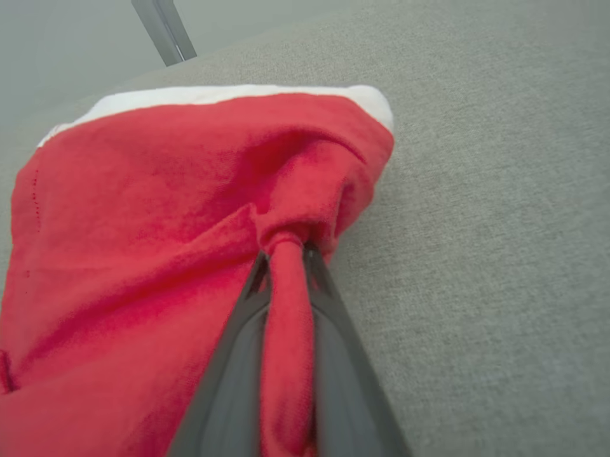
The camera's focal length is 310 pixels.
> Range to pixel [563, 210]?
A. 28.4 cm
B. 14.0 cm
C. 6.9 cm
B
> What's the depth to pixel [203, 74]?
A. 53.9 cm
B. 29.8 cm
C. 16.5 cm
B
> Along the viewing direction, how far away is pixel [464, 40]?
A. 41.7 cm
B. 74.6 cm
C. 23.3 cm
C
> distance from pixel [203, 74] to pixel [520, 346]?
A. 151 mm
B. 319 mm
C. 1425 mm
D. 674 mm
B
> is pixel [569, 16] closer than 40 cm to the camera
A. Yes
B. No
A
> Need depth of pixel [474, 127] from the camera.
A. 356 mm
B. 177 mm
B
